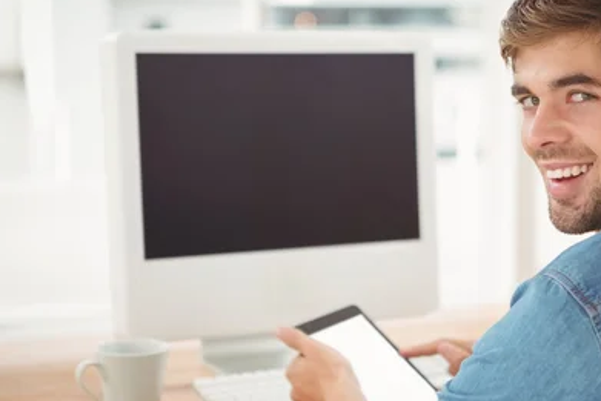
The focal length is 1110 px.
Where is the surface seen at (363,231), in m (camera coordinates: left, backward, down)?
(-0.11, -1.93, 0.05)

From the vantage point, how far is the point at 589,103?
1.16 metres

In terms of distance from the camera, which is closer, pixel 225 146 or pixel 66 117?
pixel 225 146

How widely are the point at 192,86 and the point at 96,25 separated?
2.21 m

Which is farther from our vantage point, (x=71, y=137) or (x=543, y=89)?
(x=71, y=137)

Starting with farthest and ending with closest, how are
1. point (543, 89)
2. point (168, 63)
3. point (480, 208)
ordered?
point (480, 208) → point (168, 63) → point (543, 89)

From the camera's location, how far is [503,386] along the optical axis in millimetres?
1019

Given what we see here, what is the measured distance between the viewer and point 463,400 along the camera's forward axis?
1.05 metres

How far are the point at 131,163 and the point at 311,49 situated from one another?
0.37 meters

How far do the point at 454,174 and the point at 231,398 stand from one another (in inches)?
106

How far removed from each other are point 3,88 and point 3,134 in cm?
18

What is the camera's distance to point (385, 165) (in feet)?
6.40

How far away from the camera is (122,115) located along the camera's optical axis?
1.75 metres

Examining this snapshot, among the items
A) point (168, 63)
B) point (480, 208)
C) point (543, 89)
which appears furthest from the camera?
point (480, 208)

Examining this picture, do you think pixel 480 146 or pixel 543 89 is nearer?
pixel 543 89

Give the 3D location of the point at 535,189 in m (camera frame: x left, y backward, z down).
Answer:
(-0.75, -3.50, -0.03)

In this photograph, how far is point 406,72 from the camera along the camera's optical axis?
1.97 m

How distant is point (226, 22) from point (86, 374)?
7.56ft

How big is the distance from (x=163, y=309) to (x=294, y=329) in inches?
12.4

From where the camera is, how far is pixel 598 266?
1.02 metres

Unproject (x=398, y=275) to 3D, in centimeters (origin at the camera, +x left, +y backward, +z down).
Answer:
(-17, -197, 13)

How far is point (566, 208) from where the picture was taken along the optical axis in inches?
47.7

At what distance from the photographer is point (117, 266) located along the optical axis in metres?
1.79
